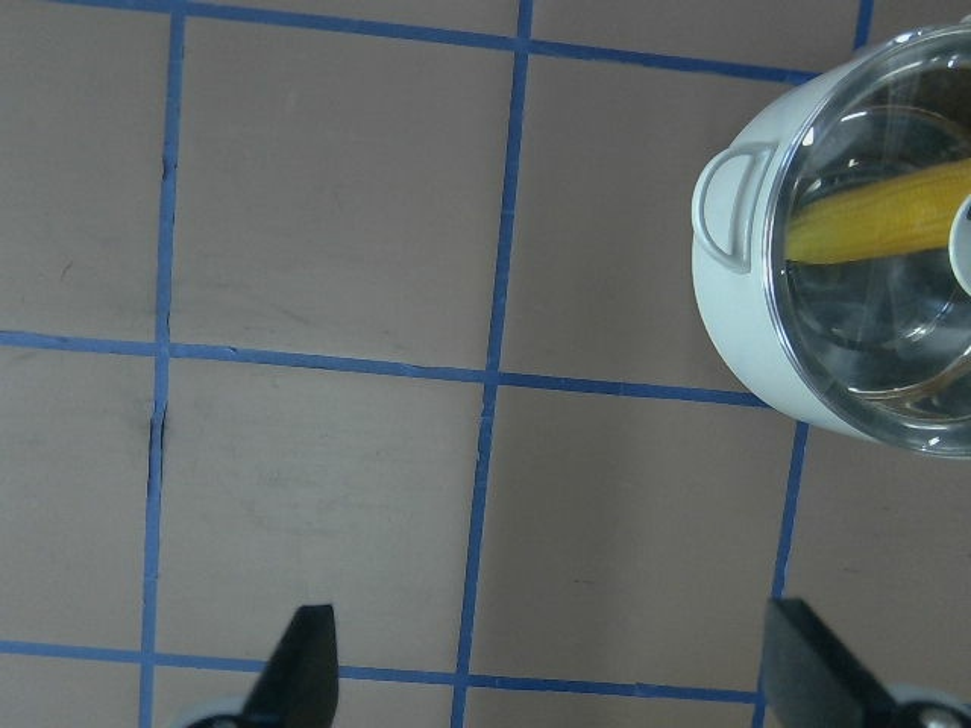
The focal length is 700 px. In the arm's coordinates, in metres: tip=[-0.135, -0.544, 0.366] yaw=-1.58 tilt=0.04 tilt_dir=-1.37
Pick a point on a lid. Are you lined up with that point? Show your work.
Lid: at (871, 302)
Spot straight below the gripper: (488, 395)
Error right in the image ≈ 0.265 m
Error up in the image ≈ 0.066 m
Image right, in the arm's axes = (cos(yaw), sin(yaw)) = (cos(-1.58), sin(-1.58)) = (-0.009, -1.000)
Image up, in the arm's axes = (-sin(yaw), cos(yaw)) = (1.000, -0.009)
Move = error right × image right + error up × image up = 0.265 × (-0.009, -1.000) + 0.066 × (1.000, -0.009) = (0.064, -0.266) m
Target = tip + move = (-0.135, -0.544) + (0.064, -0.266) = (-0.071, -0.810) m
Distance to move = √(0.064² + (-0.266)²) = 0.274 m
Lined up (within 0.02 m)? 0.274 ≥ 0.02, so no
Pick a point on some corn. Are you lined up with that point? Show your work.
Corn: at (898, 216)
Spot straight below the gripper: (488, 395)
Error right in the image ≈ 0.252 m
Error up in the image ≈ 0.120 m
Image right, in the arm's axes = (cos(yaw), sin(yaw)) = (cos(-1.58), sin(-1.58)) = (-0.009, -1.000)
Image up, in the arm's axes = (-sin(yaw), cos(yaw)) = (1.000, -0.009)
Move = error right × image right + error up × image up = 0.252 × (-0.009, -1.000) + 0.120 × (1.000, -0.009) = (0.118, -0.253) m
Target = tip + move = (-0.135, -0.544) + (0.118, -0.253) = (-0.017, -0.797) m
Distance to move = √(0.118² + (-0.253)²) = 0.279 m
Lined up (within 0.02 m)? 0.279 ≥ 0.02, so no
